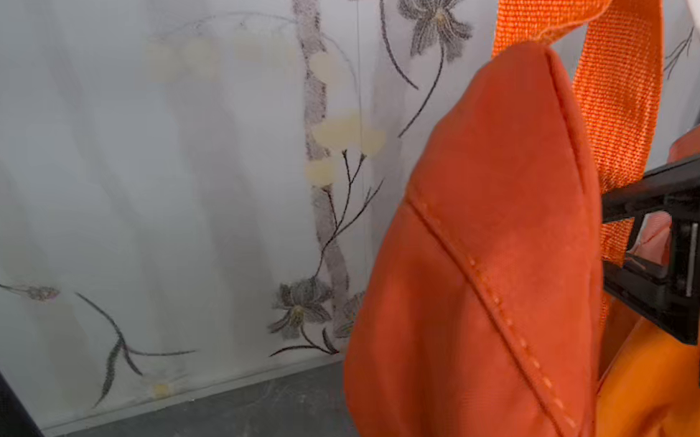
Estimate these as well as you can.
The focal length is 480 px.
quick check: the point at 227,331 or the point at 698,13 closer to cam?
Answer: The point at 698,13
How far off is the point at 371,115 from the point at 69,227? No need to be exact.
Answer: 13 in
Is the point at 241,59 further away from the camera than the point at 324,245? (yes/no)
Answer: No
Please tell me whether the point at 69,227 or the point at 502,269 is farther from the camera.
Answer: The point at 69,227
